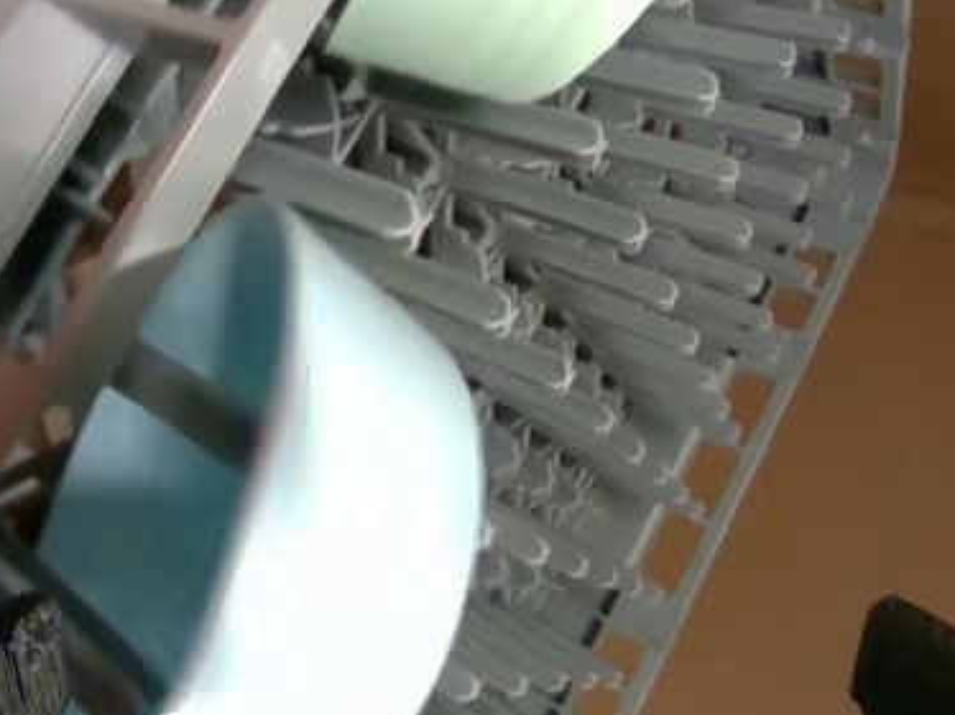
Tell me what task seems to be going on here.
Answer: Dishes seem to be getting placed in or taken out of a drying rack.
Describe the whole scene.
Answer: A grey rack with rows of rounded prongs stands on an orange-brown surface, seen at a tilt. A rounded dish, pale outside and blue inside, rests in it, and part of a pale green dish shows at the top. Dark gripper tips are visible at the lower corners.
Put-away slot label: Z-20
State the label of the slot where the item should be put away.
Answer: Slot Z-20
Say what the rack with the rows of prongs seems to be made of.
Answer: It seems to be made of plastic.
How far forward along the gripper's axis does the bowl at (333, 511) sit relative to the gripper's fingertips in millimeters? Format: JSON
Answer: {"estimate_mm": 22}
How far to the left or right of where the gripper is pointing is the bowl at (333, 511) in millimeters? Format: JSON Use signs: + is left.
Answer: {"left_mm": 18}
